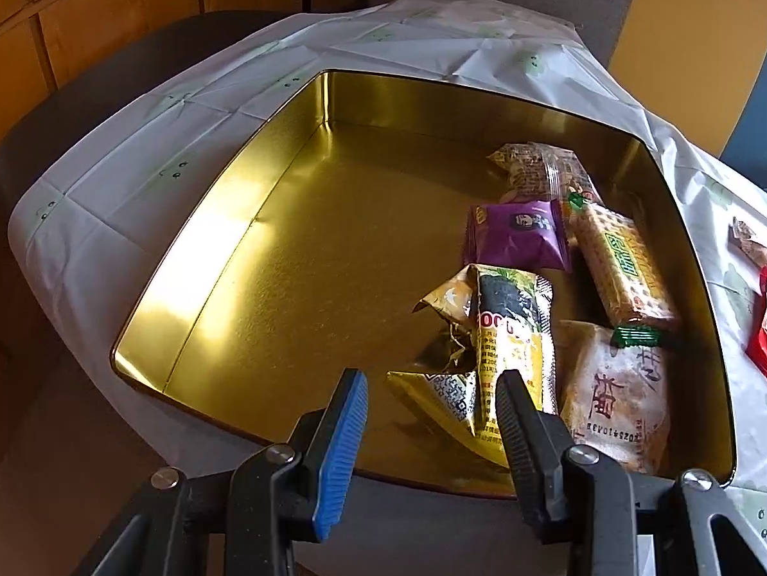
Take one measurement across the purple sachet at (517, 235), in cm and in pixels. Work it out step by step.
Actual size ~ 6.0 cm
Edge pixels: (466, 235), (565, 235)
Size in the image = 565 - 466 = 99 px
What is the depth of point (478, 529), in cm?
14.9
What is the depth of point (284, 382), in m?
0.18
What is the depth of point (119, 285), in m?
0.20
